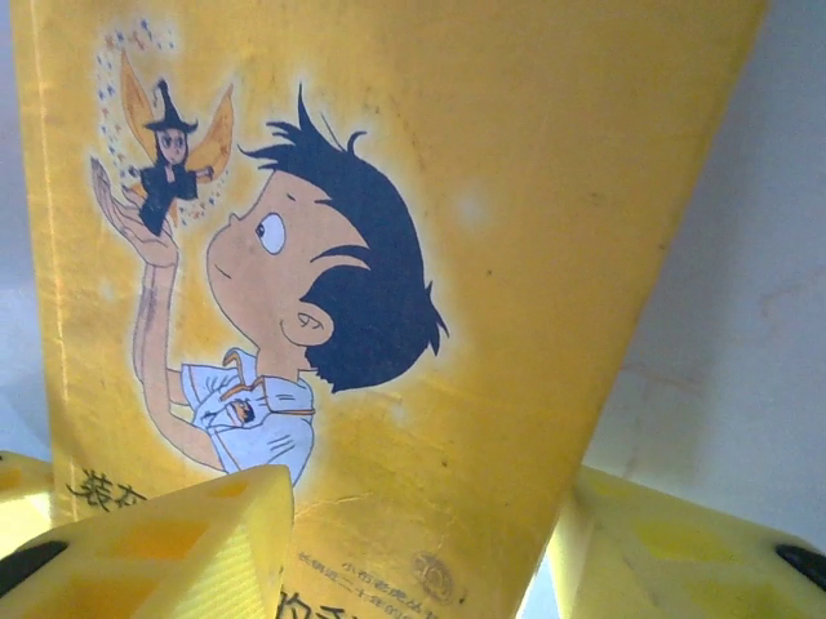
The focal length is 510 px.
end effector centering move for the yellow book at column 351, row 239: Left 0.012 m, up 0.043 m
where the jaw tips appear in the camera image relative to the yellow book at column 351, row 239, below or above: Below
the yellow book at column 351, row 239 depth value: 0.088 m
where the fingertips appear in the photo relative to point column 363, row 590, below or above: Above
